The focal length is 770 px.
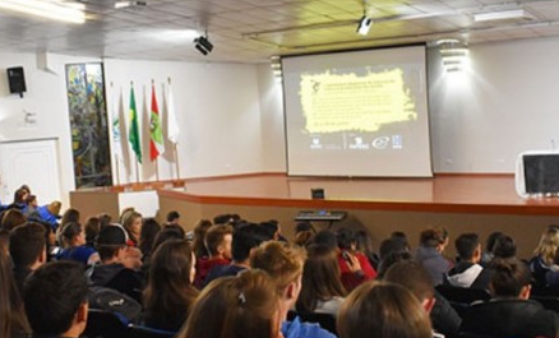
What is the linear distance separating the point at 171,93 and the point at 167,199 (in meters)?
3.66

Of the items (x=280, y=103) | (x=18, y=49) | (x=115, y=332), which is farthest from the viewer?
(x=280, y=103)

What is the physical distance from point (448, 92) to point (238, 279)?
621 inches

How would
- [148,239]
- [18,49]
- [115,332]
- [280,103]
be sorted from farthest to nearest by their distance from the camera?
1. [280,103]
2. [18,49]
3. [148,239]
4. [115,332]

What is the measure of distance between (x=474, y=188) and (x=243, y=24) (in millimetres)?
5121

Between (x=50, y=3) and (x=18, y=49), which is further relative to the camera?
(x=18, y=49)

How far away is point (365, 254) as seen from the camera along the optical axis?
6652 mm

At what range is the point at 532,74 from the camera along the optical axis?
1632 centimetres

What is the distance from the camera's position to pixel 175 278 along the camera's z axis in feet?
11.5

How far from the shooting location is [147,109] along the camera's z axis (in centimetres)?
1688

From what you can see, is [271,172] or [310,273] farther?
[271,172]

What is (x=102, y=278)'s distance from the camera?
490cm

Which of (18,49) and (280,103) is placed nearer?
(18,49)

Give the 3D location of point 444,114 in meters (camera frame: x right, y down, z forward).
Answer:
(3.73, -1.24, 17.36)

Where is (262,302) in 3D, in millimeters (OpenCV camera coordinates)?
(-45, 347, 1984)

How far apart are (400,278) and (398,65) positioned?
13.9m

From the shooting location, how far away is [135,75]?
16786mm

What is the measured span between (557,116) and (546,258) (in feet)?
32.6

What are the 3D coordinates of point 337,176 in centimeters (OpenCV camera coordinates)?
(133, 18, 1760)

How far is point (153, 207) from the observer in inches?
591

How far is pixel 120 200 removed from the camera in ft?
46.6

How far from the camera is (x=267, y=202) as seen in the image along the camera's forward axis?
12827 millimetres

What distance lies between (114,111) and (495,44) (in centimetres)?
837
